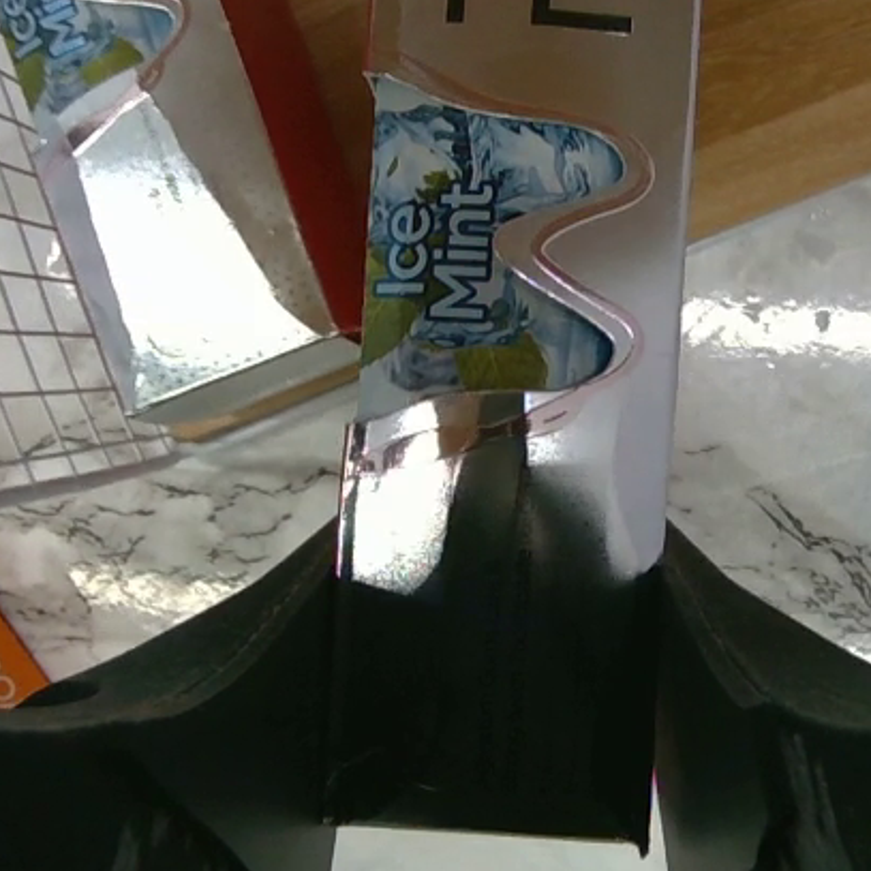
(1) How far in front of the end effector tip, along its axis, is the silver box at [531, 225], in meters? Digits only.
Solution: 0.011
